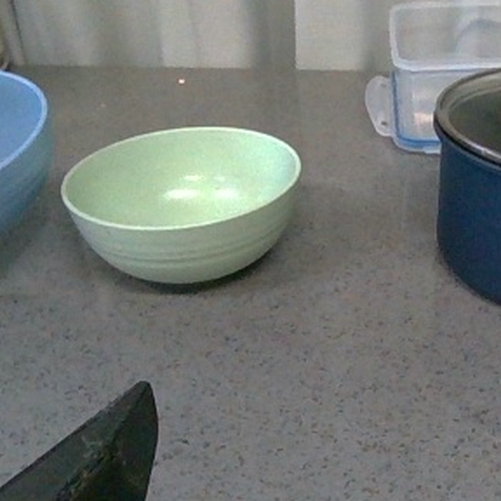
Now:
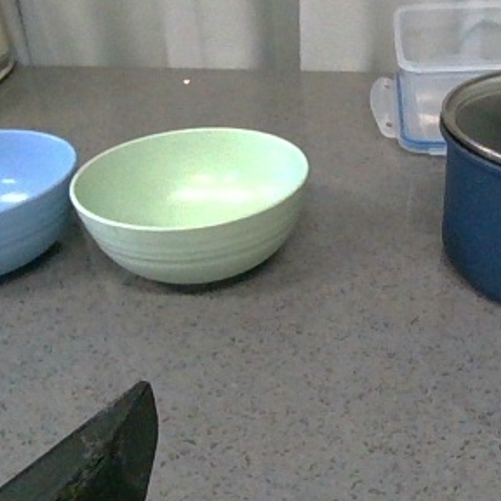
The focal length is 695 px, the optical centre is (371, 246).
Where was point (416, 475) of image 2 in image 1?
[410, 474]
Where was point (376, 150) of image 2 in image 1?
[371, 148]
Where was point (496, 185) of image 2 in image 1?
[490, 183]
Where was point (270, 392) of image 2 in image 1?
[264, 391]
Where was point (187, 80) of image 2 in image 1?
[182, 80]
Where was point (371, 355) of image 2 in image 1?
[365, 354]
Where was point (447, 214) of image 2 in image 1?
[442, 213]
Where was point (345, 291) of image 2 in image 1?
[339, 290]
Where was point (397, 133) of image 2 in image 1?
[392, 131]
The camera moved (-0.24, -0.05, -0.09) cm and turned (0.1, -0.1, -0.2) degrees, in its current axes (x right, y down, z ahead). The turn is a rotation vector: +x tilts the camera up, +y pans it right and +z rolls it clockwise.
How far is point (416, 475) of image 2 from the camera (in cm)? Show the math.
In image 1: (410, 474)
Lens distortion: small
With the camera's turn undone = (410, 474) rotated by (-0.1, 0.1, 0.2) degrees = (410, 476)
Parallax in x = 410 - 416 = -6 px, too small to triangulate
Depth by eye ~ 28.2 cm
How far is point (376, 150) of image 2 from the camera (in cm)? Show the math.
In image 1: (371, 148)
Lens distortion: small
With the camera's turn undone = (371, 148) rotated by (-0.1, 0.1, 0.2) degrees = (373, 149)
Parallax in x = 373 - 376 = -3 px, too small to triangulate
Depth by eye ~ 56.6 cm
